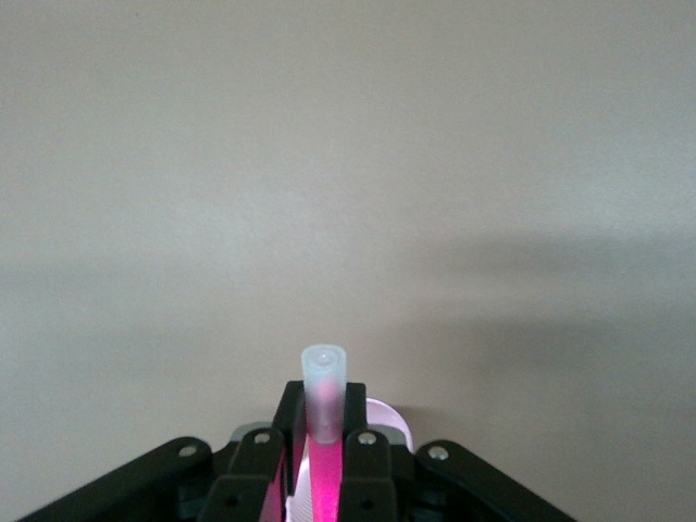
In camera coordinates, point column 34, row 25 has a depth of thirty-eight centimetres.
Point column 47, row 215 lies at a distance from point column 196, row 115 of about seventeen centimetres.
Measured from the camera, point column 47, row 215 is thirty-nine centimetres away.
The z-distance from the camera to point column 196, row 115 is thirty-seven centimetres.
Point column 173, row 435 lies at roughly thirty-nine centimetres from the camera.
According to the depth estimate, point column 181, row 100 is thirty-seven centimetres from the camera.
